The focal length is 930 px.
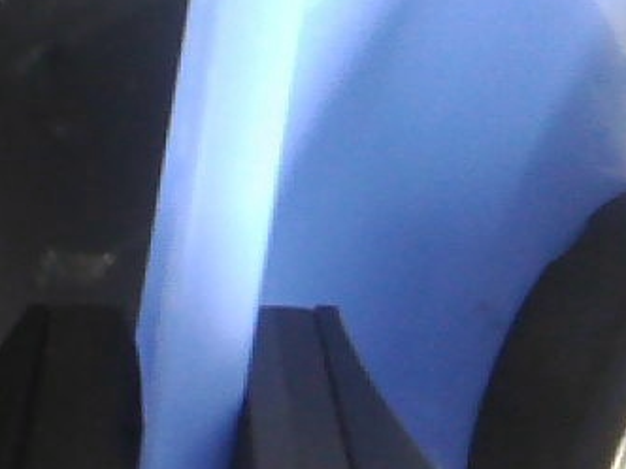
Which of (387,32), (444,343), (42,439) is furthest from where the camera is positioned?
(444,343)

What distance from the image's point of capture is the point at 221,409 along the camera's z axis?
0.09m

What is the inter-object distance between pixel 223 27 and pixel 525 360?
0.12 meters

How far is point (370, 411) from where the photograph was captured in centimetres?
9.3

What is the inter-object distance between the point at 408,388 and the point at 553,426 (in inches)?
1.16

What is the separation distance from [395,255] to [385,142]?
22mm

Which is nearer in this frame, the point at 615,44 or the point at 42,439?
the point at 42,439

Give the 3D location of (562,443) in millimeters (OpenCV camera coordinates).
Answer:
(36, 31, 150)

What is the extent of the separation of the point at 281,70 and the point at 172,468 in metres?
0.04

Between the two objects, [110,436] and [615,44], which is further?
[615,44]

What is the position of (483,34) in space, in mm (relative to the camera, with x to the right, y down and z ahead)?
(31, -37, 176)

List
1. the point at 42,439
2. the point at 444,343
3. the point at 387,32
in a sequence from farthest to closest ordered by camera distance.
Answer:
the point at 444,343 → the point at 387,32 → the point at 42,439

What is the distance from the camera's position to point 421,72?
0.575ft

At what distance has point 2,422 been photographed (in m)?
0.08

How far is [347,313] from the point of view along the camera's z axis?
178mm

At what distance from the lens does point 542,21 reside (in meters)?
0.18

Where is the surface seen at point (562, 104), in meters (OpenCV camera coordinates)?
(0.048, -0.026, 0.189)

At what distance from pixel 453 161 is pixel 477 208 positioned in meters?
0.01

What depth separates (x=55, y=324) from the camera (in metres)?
0.10

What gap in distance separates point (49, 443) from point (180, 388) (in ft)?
0.05

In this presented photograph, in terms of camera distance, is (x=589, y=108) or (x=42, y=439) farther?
(x=589, y=108)

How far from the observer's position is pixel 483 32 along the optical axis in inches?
6.91

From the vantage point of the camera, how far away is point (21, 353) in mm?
93
